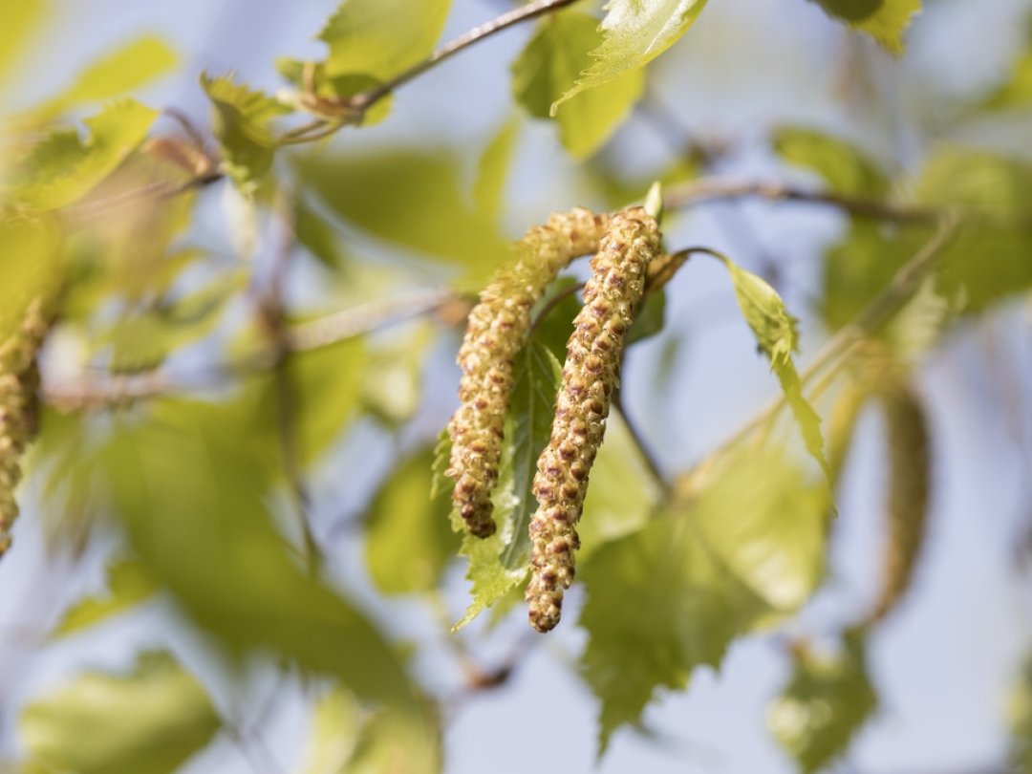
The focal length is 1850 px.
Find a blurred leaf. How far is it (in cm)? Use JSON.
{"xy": [234, 547], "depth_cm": 16.2}
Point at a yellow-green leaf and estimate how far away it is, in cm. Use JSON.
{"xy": [560, 75], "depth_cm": 26.6}
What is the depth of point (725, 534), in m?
0.298
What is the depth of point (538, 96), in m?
0.269
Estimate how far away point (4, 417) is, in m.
0.235
